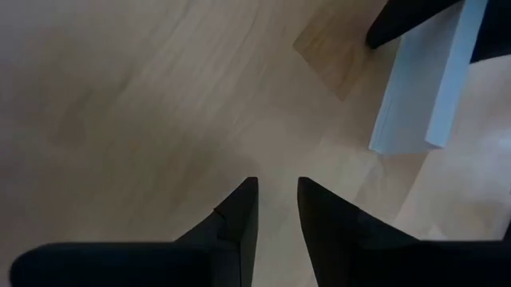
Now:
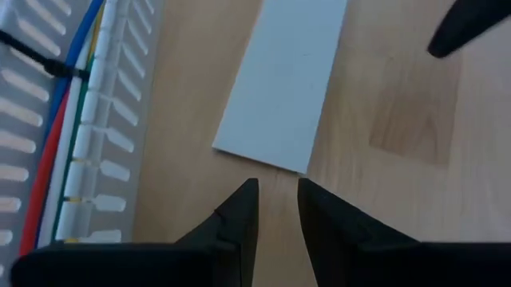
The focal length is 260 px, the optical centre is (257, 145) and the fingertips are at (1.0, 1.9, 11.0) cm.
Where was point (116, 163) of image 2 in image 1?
out of view
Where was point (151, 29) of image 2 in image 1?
out of view
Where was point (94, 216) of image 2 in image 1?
out of view
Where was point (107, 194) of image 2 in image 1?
out of view
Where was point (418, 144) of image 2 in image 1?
[332, 71]
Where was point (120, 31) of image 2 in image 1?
out of view
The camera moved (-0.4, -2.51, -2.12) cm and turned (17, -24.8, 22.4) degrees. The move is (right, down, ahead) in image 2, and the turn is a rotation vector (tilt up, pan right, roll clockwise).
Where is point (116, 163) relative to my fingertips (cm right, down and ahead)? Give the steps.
In image 1: out of view, so can't triangulate
Estimated depth: about 11.5 cm
Right of the camera = (x - centre x) * depth / focal length = (116 - 257) * 11.5 / 260 = -6.2 cm
Down from the camera = (y - centre y) * depth / focal length = (163 - 145) * 11.5 / 260 = 0.8 cm
From the fingertips = (right, down, depth) - fingertips = (-6.2, 0.8, 11.5) - (1.0, 1.9, 11.0) = (-7.2, -1.1, 0.5) cm
Between the fingers? no
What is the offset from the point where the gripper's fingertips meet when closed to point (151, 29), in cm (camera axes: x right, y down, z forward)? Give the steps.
In image 1: out of view, so can't triangulate
Estimated depth: about 15.2 cm
Right of the camera: about -6.3 cm
Down from the camera: about -6.9 cm
From the fingertips = (right, down, depth) - fingertips = (-6.3, -6.9, 15.2) - (1.0, 1.9, 11.0) = (-7.3, -8.8, 4.2) cm
Between the fingers? no
